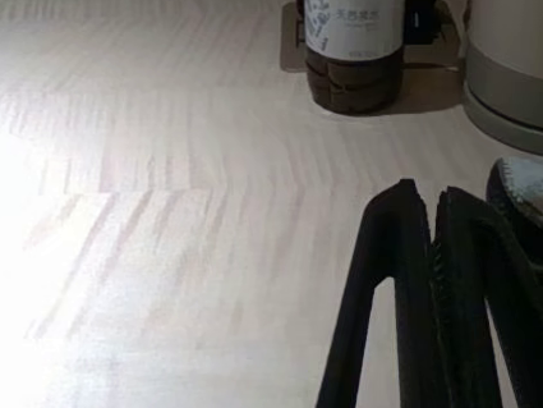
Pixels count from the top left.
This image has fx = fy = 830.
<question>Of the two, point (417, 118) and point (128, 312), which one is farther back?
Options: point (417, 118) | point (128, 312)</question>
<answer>point (417, 118)</answer>
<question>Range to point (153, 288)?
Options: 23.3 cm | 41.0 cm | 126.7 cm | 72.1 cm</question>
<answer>41.0 cm</answer>
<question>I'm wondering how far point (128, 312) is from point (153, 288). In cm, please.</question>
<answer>1.9 cm.</answer>
